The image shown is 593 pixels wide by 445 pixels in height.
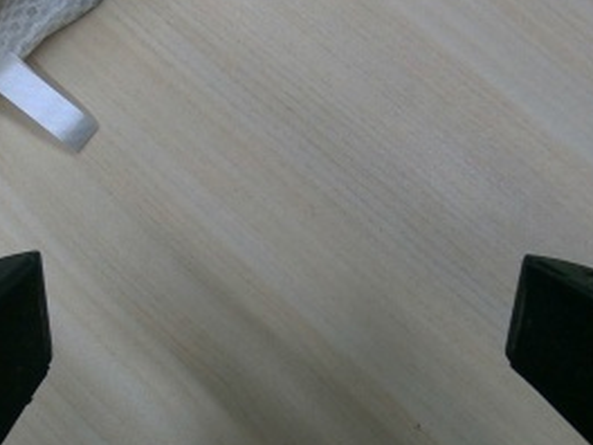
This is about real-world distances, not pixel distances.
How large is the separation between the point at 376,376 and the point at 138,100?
0.10 meters

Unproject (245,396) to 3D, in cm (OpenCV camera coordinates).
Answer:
(-1.4, 4.7, 12.9)

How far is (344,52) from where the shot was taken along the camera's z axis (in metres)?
0.14

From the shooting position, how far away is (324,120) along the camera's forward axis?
0.14 metres

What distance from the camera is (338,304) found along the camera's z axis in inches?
5.23

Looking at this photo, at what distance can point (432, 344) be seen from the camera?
5.23 inches

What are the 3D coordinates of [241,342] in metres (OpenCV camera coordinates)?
(-0.015, 0.032, 0.130)

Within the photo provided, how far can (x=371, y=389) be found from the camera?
0.428 ft

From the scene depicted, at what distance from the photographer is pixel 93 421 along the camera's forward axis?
126mm

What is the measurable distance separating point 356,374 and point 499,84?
88 mm

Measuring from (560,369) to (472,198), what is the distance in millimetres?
63

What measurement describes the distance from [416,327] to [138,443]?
81 millimetres

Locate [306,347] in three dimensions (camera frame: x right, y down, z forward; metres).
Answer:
(0.002, 0.033, 0.131)

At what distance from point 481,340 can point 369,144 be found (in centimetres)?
6.0

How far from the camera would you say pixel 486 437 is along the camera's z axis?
0.13 metres

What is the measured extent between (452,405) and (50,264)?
116 mm

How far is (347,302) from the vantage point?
0.437 ft

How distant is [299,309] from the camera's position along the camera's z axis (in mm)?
132
